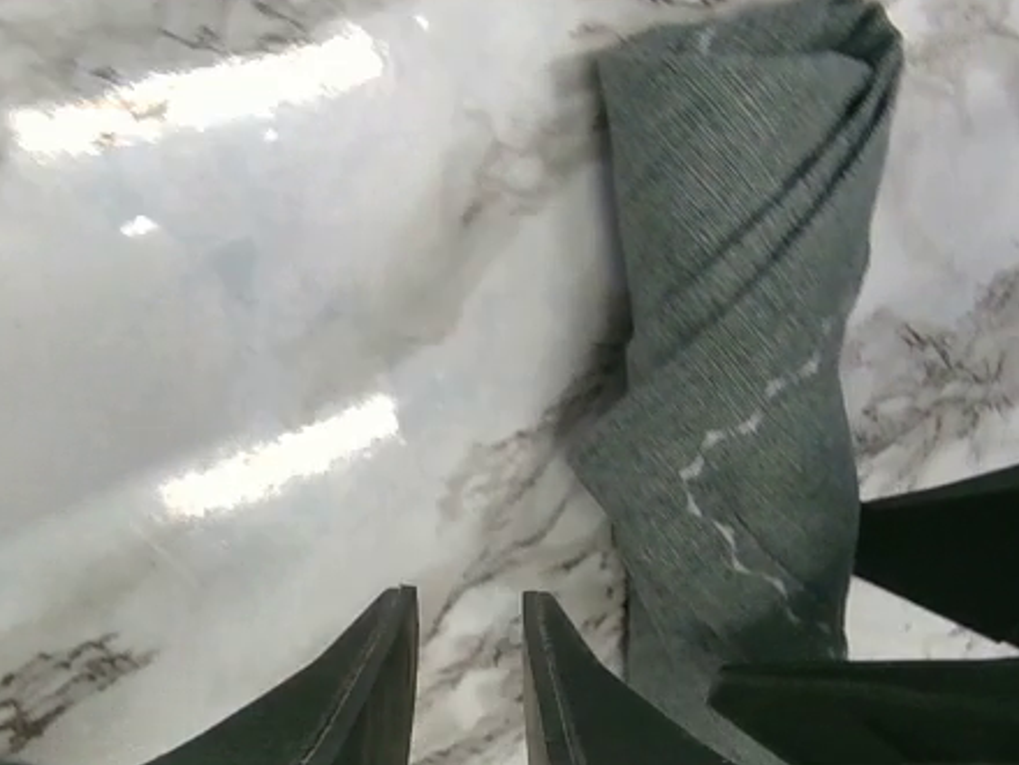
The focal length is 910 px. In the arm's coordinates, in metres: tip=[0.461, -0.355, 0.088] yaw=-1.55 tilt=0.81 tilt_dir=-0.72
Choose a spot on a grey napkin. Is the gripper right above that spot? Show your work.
Grey napkin: pixel (749, 119)
Where the gripper would land: (307, 508)
Offset right in the image ≈ 0.086 m
Offset up in the image ≈ 0.080 m
Image right, in the arm's axes = (cos(yaw), sin(yaw)) = (cos(-1.55), sin(-1.55)) = (0.021, -1.000)
Image up, in the arm's axes = (-sin(yaw), cos(yaw)) = (1.000, 0.021)
Move = offset right · image right + offset up · image up = 0.086 · (0.021, -1.000) + 0.080 · (1.000, 0.021) = (0.082, -0.084) m
Goal = tip + move = (0.461, -0.355) + (0.082, -0.084) = (0.543, -0.439) m
Length of the move = √(0.082² + (-0.084)²) = 0.117 m
Lined up (within 0.02 m)? 0.117 ≥ 0.02, so no
